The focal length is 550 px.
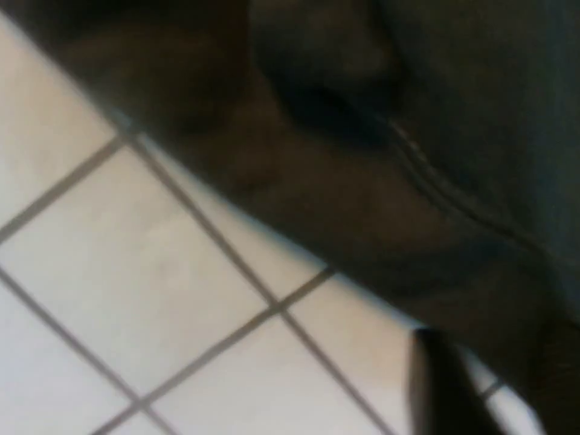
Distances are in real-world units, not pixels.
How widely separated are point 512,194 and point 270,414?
0.074m

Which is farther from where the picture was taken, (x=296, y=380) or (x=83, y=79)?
(x=296, y=380)

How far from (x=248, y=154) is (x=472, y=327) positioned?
0.203 feet

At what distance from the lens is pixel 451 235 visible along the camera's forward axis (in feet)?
0.373

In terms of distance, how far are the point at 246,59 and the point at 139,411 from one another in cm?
8.4

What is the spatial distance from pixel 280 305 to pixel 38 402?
2.38 inches

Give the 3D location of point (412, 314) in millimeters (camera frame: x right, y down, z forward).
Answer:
(27, 21, 120)

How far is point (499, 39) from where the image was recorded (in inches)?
4.20

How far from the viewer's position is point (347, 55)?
0.343 ft

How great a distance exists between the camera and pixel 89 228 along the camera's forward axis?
11.6cm

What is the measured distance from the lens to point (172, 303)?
0.122 metres

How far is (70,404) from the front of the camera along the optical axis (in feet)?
0.417

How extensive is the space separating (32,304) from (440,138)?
9.4 centimetres

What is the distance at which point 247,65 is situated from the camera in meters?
0.105

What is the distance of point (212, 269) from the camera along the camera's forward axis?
0.118 metres

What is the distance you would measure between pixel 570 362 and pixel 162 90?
88 millimetres

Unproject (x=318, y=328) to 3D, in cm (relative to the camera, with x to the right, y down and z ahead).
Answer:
(0.6, 2.5, 12.3)

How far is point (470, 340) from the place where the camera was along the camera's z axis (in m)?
0.121

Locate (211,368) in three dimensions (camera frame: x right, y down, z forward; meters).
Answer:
(-0.018, 0.035, 0.126)

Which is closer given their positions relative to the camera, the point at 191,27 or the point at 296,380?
the point at 191,27
